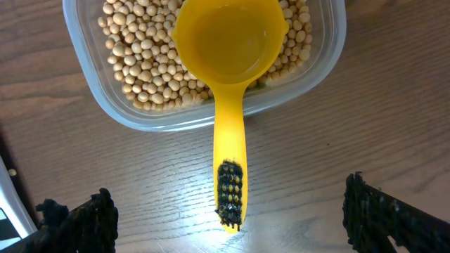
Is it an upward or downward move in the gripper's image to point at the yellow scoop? up
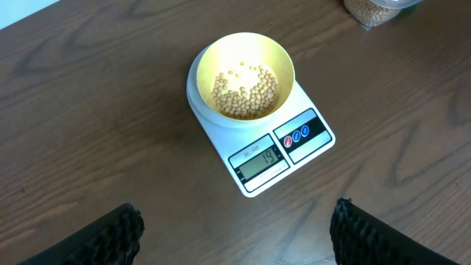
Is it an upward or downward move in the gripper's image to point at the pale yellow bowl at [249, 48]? up
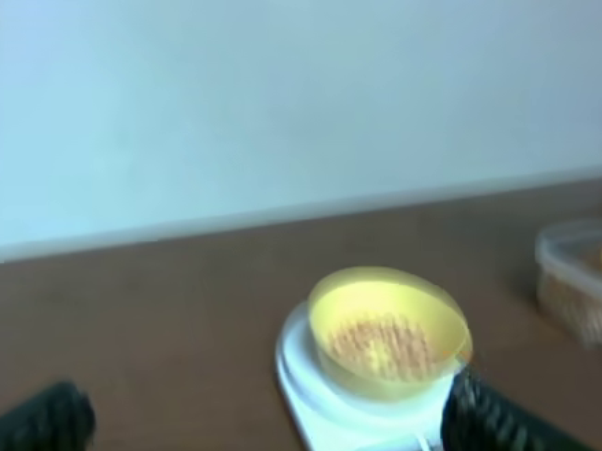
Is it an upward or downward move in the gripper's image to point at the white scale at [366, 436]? down
